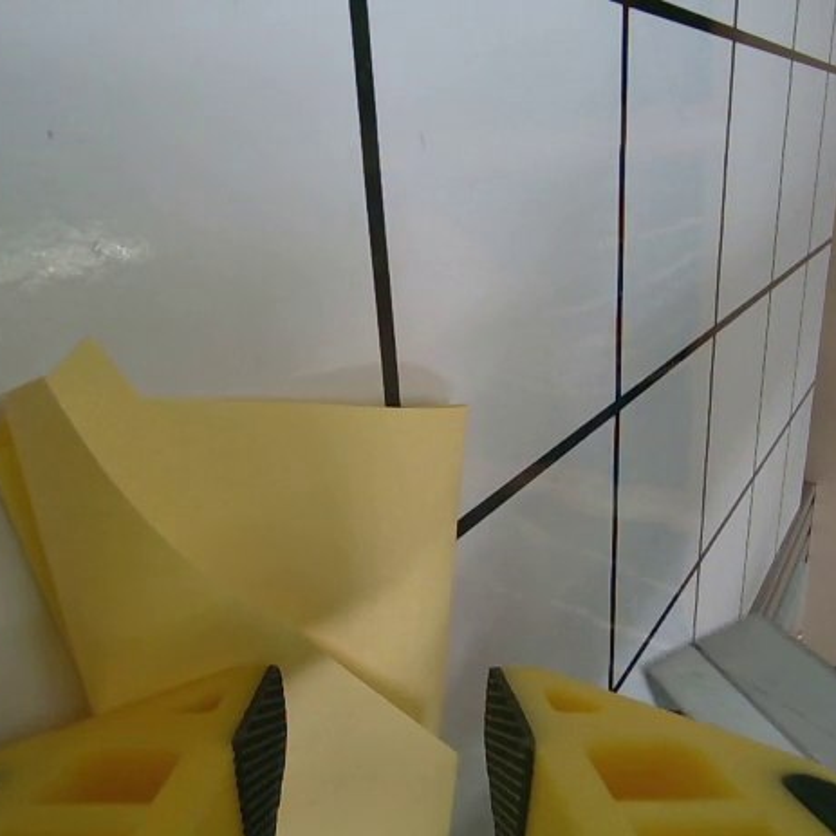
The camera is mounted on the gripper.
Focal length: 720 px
The paper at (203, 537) is the target. How far do I shift sideways and vertically to align? Answer in a sentence.
Answer:
Relative to where the gripper currently aims, the paper lies 0.9 inches left and 0.9 inches up.
Along the viewing direction, how far away is the paper? Answer in a sentence.
Answer:
The paper appears at a camera distance of 3.5 inches.
